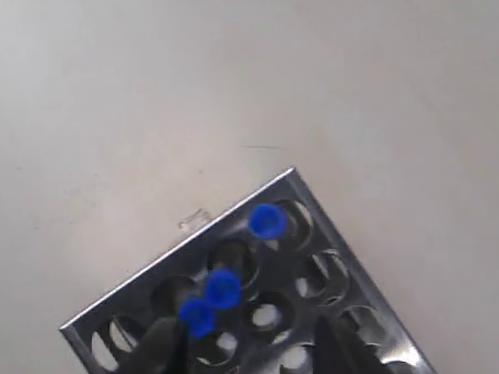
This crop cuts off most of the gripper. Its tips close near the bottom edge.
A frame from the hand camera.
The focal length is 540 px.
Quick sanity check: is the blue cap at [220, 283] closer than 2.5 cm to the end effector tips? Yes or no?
no

